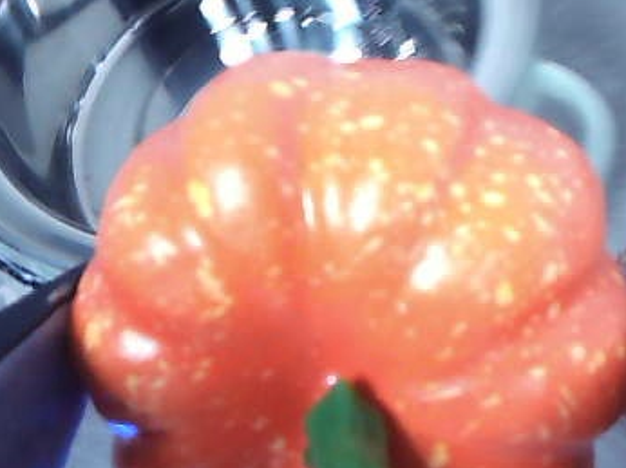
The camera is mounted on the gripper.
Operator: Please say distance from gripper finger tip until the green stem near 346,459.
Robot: 2.2 inches.
